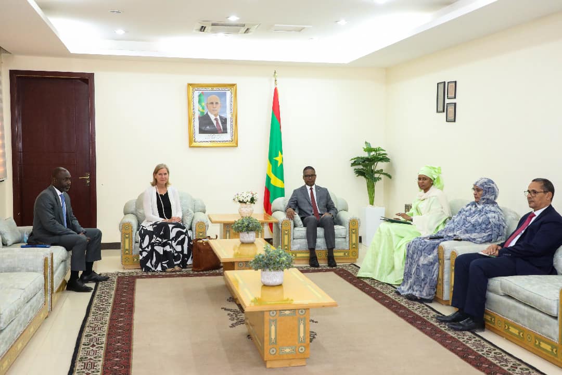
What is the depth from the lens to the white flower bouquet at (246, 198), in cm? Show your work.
Opposite edges: (233, 197), (257, 198)
Real span across the line of sight ≈ 32.5 cm
Apparent span = √((257 − 233)² + (198 − 197)²) = 24 px
Focal length ≈ 560 px
Depth = focal length × real span / apparent span = 560 × 32.5 / 24 = 758.3 cm
